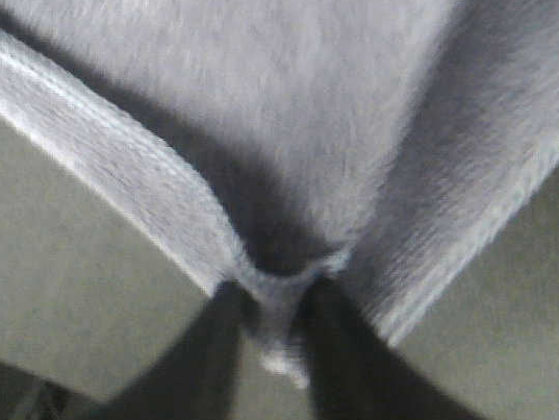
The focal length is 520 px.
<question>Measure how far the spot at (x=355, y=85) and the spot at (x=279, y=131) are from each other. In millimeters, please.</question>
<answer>23 mm</answer>
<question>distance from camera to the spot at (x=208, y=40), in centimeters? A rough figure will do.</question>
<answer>12 cm</answer>
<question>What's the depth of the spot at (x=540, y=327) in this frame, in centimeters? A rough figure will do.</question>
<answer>17 cm</answer>
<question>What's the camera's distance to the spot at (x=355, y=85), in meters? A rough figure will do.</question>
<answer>0.13 m</answer>
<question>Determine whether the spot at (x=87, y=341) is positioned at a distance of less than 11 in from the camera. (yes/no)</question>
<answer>Yes</answer>
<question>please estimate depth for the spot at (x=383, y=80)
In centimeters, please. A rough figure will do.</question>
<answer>13 cm</answer>
